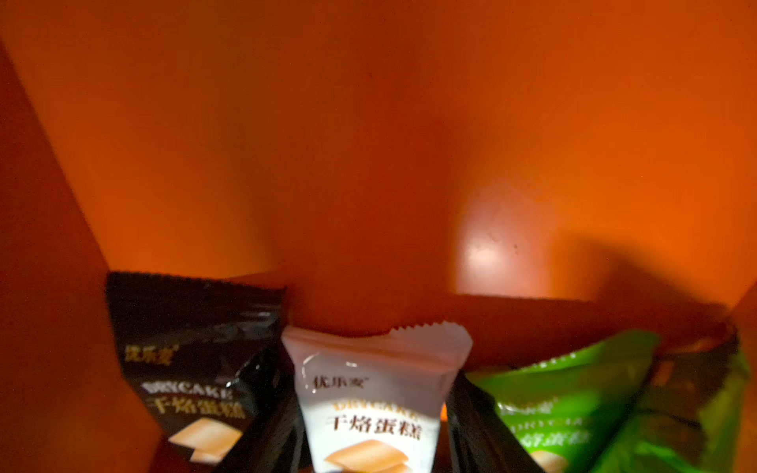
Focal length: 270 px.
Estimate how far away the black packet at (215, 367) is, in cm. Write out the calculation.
Physical size ≈ 4.5 cm
Endpoints: (126, 380), (278, 359)
Size in pixels = √((278 − 126)² + (380 − 359)²) = 153 px
Depth = focal length × physical size / size in pixels = 270 × 4.5 / 153 = 7.9 cm
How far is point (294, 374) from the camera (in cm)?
8.0
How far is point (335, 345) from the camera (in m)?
0.077
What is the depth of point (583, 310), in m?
0.080
